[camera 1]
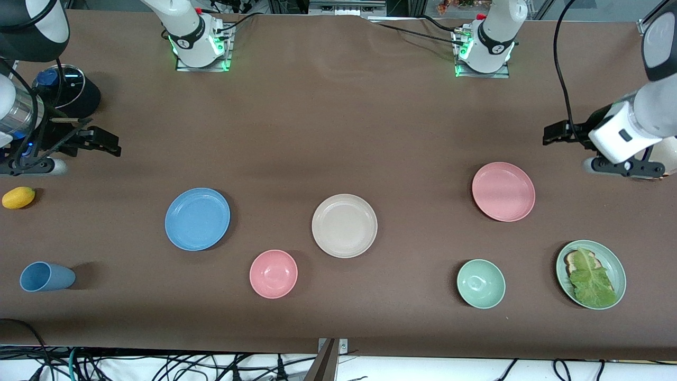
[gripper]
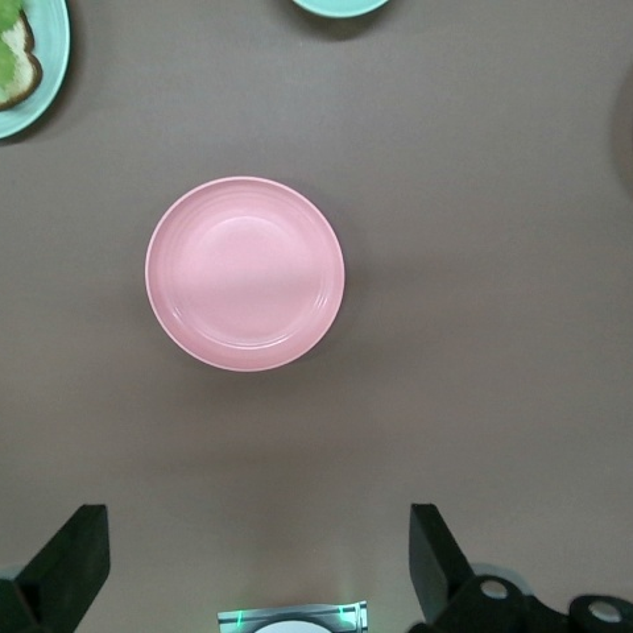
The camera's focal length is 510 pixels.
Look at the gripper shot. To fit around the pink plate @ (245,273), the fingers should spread 0.199 metres.
